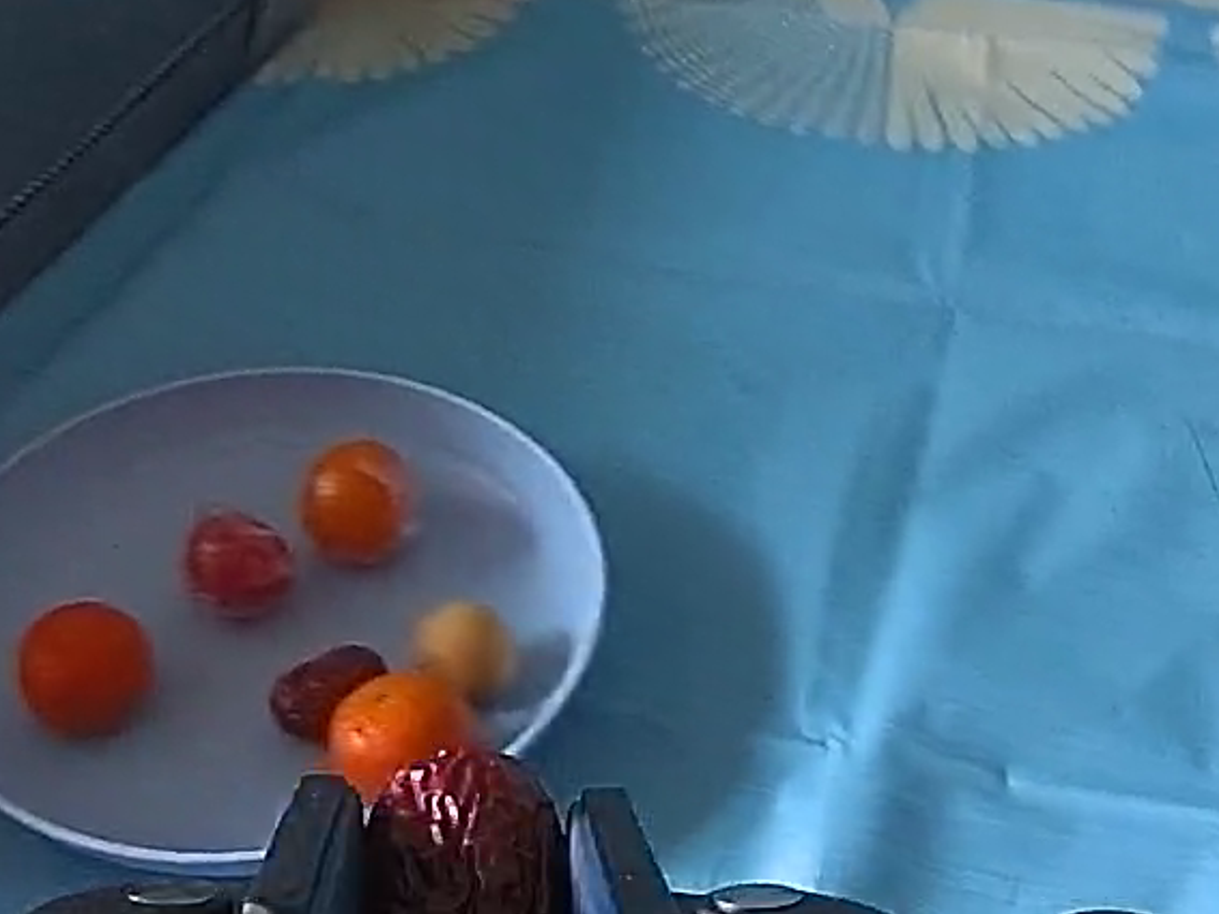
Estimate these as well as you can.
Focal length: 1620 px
If this photo were flipped top-to-bottom, on which side would the orange fruit at x=80, y=659 appear, left or right?
left

A person facing the same way as the camera: which side of the dark red fruit at x=463, y=863 is the orange fruit at x=80, y=659 on for them, left or right?
left

